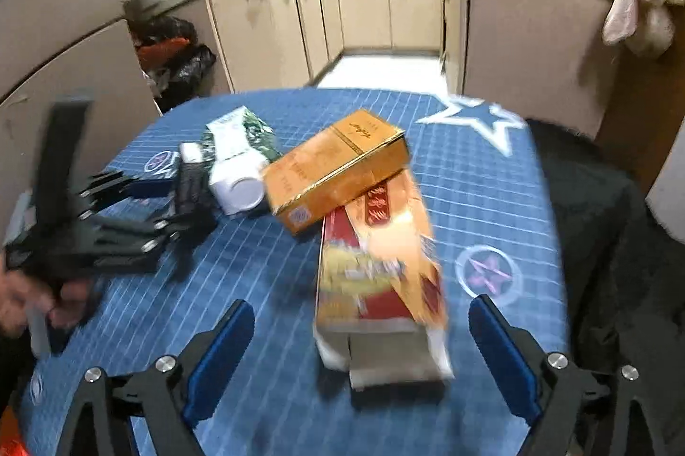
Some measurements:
- How long would the orange box at (361,150) be if I held it up to a ruler in centimetres?
- 8.6 cm
